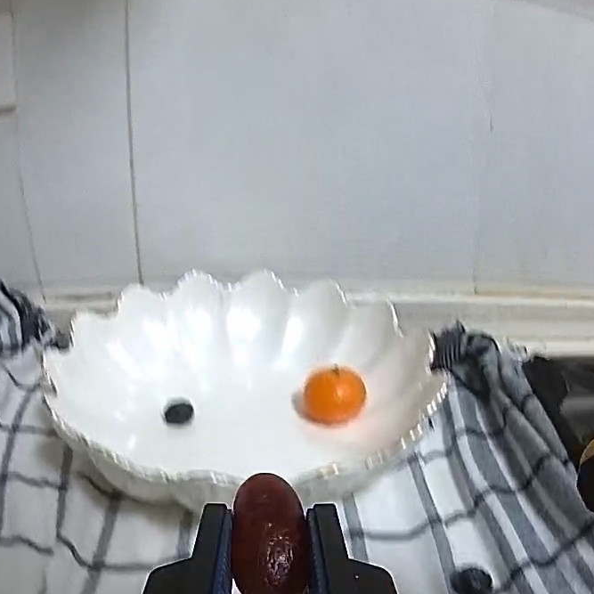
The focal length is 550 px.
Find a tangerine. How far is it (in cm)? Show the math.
Location: (335, 394)
Edge pixels: (309, 420), (357, 372)
Apparent size = √((357 - 309)² + (420 - 372)²) = 68 px
True size ≈ 5.0 cm
Distance = focal length · true size / apparent size = 550 · 5.0 / 68 = 40.4 cm
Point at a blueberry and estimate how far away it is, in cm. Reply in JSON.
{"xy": [178, 411], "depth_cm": 40.0}
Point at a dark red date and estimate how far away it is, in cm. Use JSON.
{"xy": [270, 546], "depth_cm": 11.2}
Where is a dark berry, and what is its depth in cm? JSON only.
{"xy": [472, 581], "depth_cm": 27.3}
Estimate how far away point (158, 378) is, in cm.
44.4
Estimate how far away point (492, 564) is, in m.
0.295
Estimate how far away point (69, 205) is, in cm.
47.0
